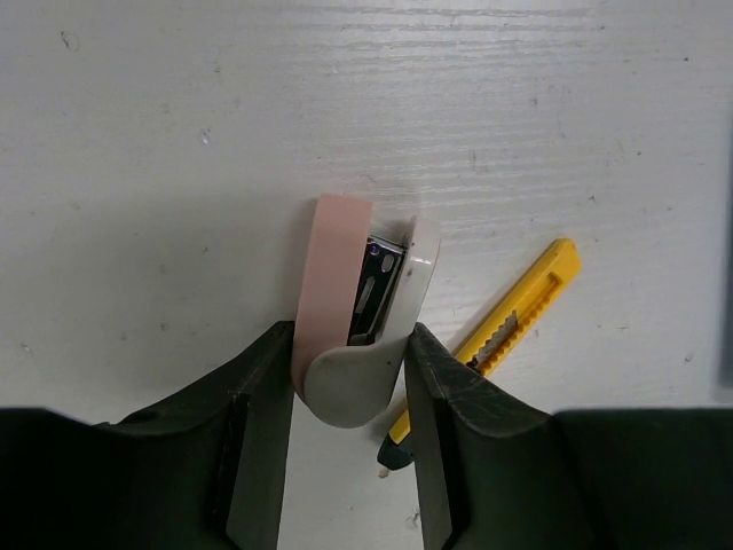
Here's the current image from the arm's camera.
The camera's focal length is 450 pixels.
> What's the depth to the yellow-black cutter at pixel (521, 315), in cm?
The camera is 15.8 cm from the yellow-black cutter at pixel (521, 315).
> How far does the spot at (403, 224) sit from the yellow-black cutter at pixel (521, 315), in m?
approx 0.054 m
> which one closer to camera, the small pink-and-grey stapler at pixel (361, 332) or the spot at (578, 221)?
The small pink-and-grey stapler at pixel (361, 332).
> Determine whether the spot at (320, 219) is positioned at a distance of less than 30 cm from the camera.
Yes
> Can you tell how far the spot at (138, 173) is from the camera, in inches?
The depth is 5.1 in.
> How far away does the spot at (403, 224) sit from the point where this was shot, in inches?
Roughly 5.7 in from the viewpoint.
